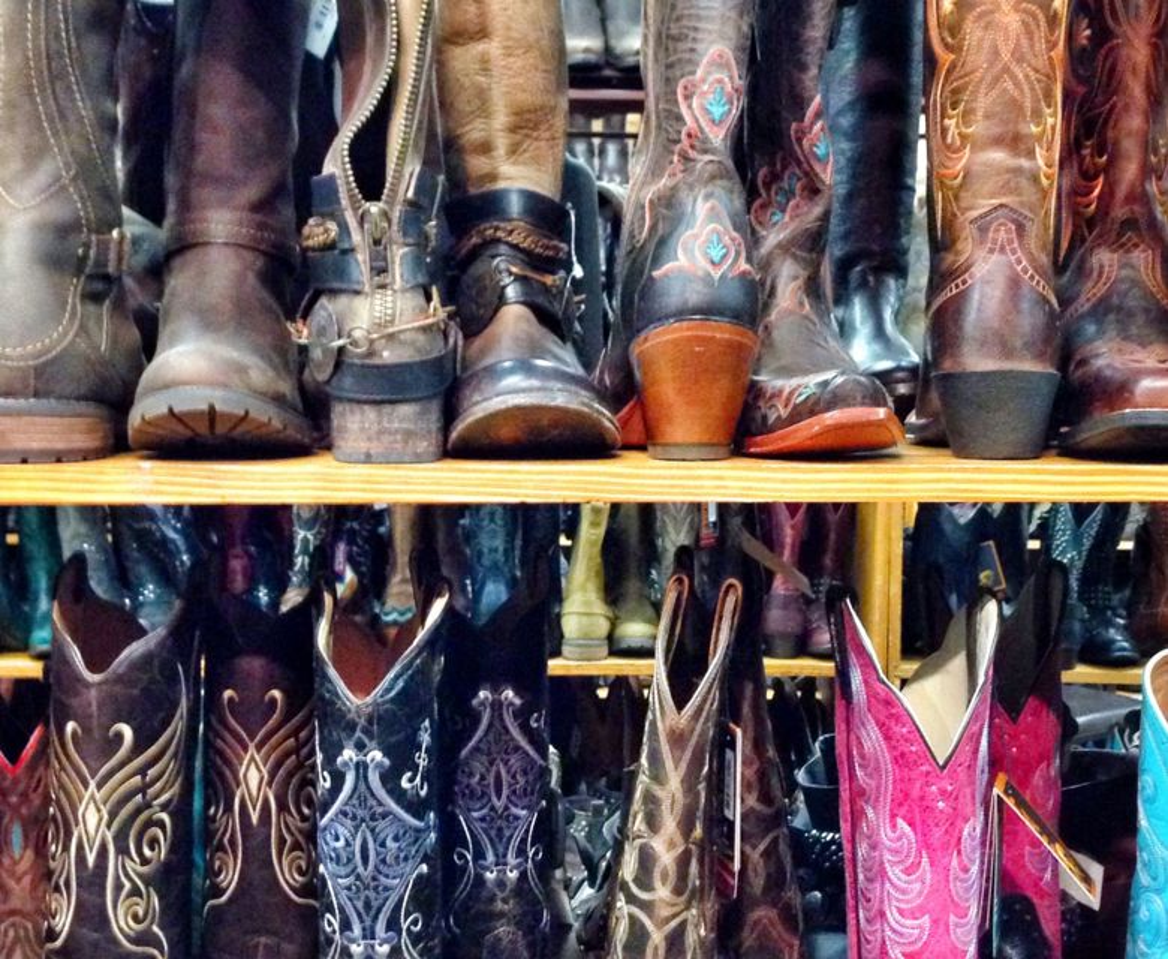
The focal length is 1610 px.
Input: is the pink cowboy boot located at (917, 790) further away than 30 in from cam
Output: yes
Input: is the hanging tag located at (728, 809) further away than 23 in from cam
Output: yes
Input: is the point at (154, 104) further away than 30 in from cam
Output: yes
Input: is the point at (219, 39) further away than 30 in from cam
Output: yes
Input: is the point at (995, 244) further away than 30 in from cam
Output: yes
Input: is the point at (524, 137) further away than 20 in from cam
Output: yes
